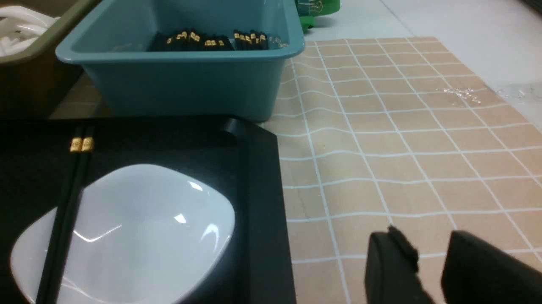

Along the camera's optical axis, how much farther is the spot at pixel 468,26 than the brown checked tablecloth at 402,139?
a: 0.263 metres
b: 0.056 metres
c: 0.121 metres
a
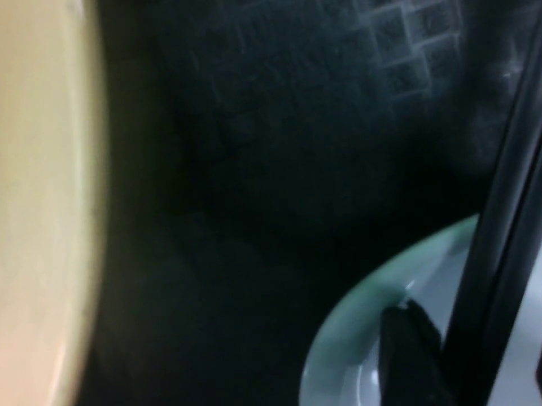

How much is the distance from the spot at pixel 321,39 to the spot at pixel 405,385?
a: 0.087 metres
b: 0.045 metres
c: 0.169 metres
a
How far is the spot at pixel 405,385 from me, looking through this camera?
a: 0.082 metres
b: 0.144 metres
a
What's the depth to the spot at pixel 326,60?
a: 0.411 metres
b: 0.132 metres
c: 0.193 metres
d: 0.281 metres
b
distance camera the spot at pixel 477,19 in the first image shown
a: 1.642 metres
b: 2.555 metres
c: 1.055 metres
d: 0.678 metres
d
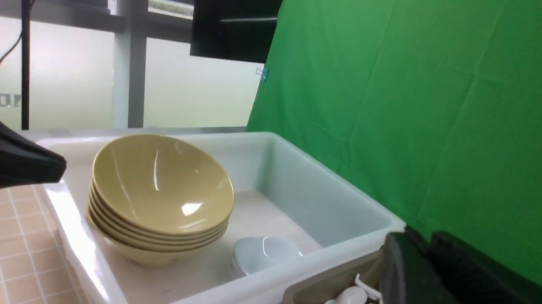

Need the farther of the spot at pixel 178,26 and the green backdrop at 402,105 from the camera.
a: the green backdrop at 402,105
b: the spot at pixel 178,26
b
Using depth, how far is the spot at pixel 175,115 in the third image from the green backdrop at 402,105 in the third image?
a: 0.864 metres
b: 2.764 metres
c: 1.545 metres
c
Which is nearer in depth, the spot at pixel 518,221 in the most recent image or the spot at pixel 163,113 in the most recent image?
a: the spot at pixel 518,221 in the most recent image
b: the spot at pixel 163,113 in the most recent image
a
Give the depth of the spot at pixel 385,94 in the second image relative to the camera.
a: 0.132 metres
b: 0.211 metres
a
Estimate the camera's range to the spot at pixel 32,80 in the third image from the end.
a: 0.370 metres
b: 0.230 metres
a
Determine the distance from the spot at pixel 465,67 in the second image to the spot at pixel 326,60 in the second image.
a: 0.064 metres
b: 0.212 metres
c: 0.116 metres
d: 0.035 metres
d
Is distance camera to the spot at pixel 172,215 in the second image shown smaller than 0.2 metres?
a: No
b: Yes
b
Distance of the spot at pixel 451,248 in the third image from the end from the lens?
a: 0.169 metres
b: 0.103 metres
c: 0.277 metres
b
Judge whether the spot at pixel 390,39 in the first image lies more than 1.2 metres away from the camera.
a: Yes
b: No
b
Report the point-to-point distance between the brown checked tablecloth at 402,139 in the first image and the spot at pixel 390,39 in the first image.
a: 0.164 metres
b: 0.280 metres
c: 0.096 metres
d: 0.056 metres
b
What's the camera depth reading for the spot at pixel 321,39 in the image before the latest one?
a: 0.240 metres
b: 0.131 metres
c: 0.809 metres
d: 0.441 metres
b
